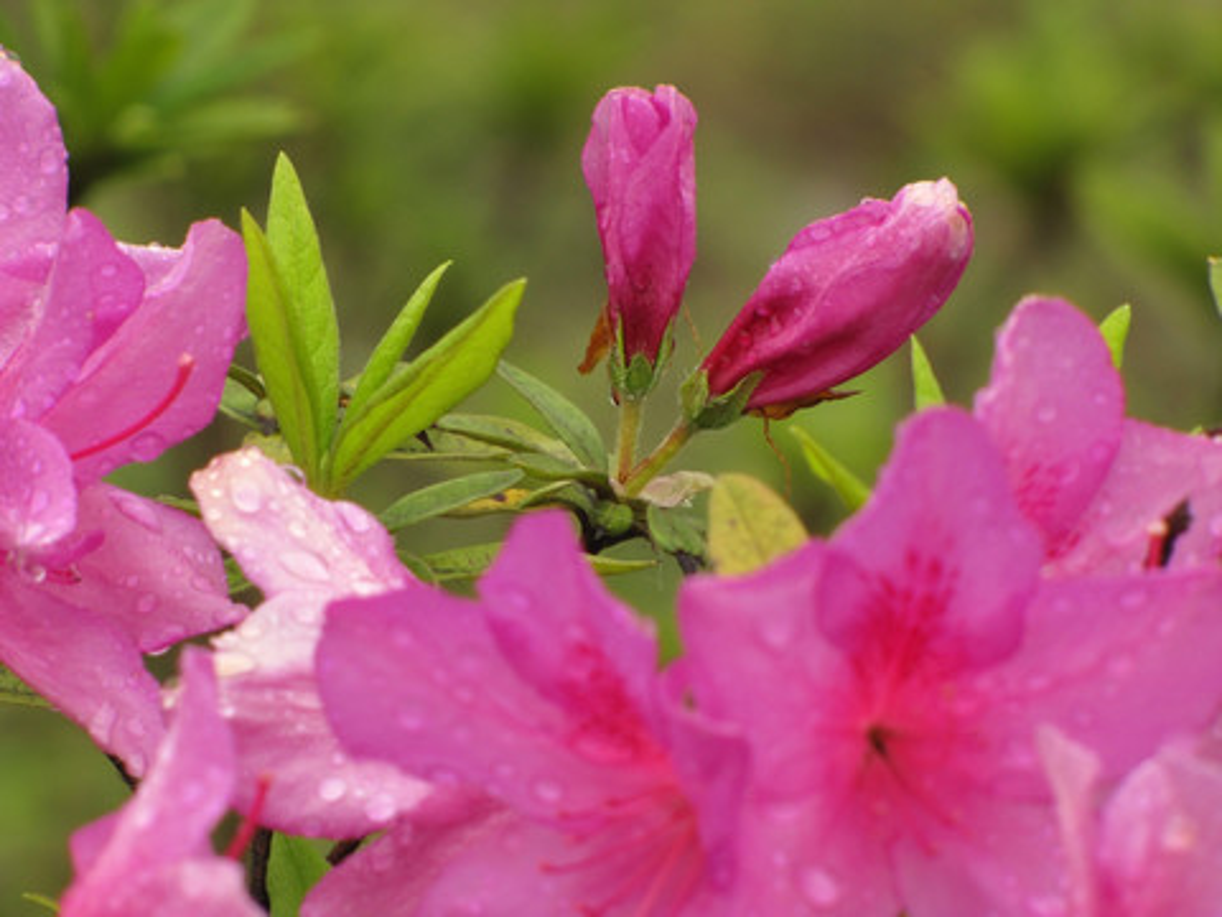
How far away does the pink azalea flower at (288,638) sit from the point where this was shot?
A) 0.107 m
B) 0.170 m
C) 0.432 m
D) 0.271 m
D) 0.271 m
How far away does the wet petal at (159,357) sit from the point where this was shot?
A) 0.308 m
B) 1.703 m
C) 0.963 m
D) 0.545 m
A) 0.308 m
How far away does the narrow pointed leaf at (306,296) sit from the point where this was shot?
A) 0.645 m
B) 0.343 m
B) 0.343 m
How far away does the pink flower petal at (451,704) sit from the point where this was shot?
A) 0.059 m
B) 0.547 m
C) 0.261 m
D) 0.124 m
C) 0.261 m
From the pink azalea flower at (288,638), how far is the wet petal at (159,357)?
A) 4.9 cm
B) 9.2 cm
A) 4.9 cm
